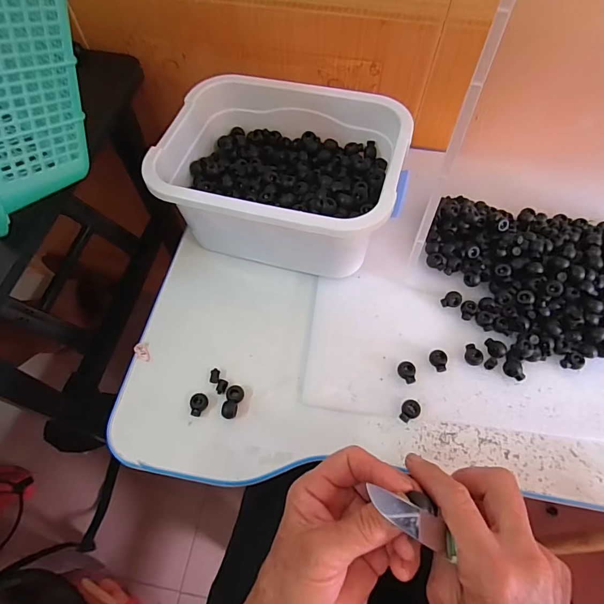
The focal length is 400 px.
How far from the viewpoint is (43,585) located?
62.9 cm

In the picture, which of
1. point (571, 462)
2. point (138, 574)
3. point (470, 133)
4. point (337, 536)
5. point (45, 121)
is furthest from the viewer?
point (138, 574)

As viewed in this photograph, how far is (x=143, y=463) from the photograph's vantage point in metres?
0.381

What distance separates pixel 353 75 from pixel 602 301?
1.286 ft

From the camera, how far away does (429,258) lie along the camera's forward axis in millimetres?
463

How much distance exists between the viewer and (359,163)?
0.432 metres

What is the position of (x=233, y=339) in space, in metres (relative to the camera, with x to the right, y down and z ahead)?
(-0.076, 0.042, 0.441)

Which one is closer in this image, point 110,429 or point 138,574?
point 110,429

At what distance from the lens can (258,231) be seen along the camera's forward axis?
0.466m

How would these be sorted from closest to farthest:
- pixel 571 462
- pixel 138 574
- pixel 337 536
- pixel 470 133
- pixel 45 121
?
pixel 337 536 → pixel 45 121 → pixel 571 462 → pixel 470 133 → pixel 138 574

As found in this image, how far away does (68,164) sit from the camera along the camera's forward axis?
0.371m

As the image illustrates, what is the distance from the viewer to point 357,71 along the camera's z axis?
1.647 feet

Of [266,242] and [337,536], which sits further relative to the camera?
[266,242]

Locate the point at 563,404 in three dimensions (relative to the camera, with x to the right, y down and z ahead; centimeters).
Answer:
(26.2, 10.2, 39.9)

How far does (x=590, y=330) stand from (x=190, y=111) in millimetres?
491

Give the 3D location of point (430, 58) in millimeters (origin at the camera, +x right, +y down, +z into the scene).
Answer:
(154, -291, 475)

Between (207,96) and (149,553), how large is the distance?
94.6 centimetres

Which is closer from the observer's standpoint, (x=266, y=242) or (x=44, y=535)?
(x=266, y=242)

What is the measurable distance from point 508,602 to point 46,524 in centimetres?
107.2

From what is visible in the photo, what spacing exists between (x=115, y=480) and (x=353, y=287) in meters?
0.835

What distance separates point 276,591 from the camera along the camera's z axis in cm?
23.5

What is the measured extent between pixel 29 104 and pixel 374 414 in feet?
1.313

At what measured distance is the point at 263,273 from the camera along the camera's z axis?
47.9 centimetres
